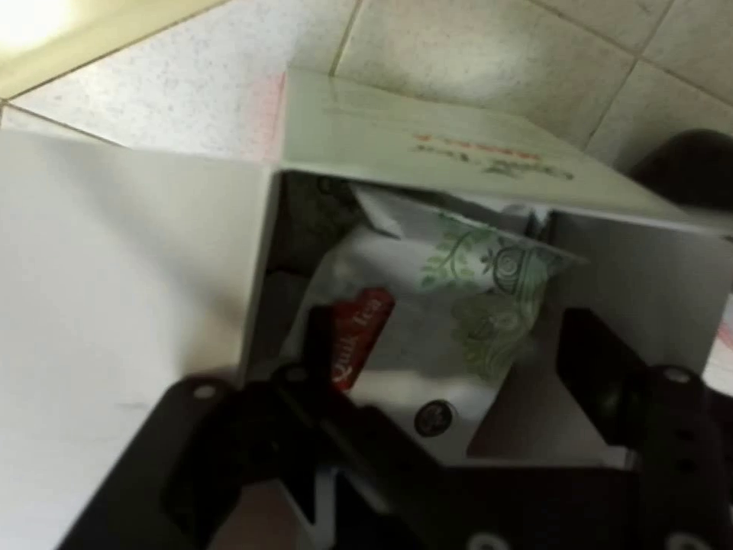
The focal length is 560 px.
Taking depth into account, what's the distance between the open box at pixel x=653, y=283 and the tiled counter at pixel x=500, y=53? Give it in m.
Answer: ~0.118 m
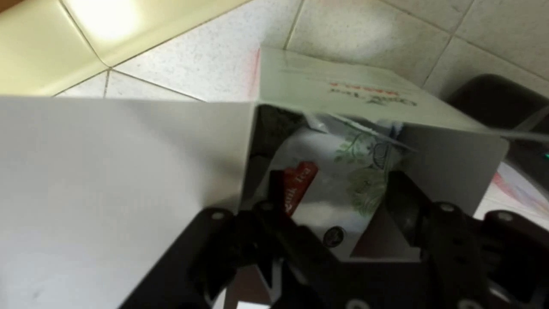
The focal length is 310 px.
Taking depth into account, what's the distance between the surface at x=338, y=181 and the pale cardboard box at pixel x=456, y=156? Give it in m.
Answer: ~0.060 m
